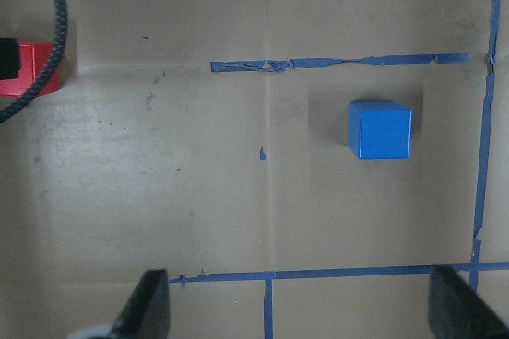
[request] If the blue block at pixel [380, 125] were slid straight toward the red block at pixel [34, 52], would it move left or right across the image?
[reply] left
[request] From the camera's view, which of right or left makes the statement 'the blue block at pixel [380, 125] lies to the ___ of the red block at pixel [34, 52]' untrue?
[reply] left
